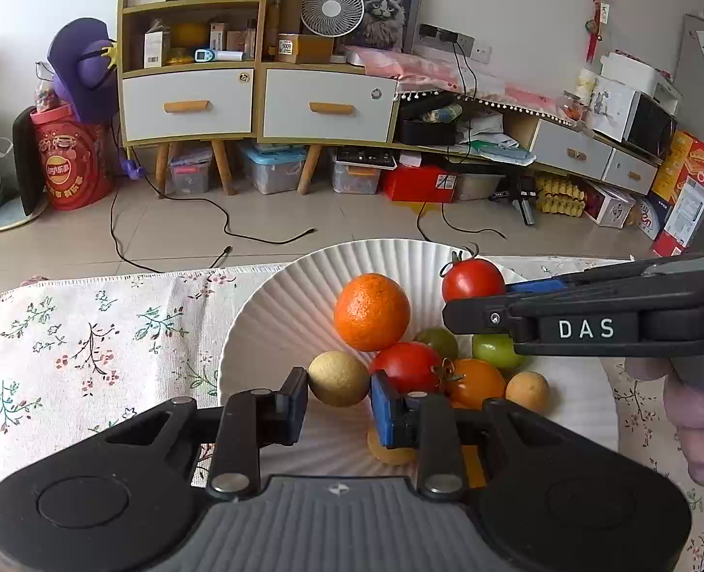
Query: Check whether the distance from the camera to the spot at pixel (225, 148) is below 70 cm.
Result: no
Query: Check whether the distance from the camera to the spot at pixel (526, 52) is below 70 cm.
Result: no
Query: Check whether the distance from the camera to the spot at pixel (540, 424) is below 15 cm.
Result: yes
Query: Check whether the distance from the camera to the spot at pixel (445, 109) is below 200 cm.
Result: yes
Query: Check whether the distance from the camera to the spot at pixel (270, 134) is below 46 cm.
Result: no
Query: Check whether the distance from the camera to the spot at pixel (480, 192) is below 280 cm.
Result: yes
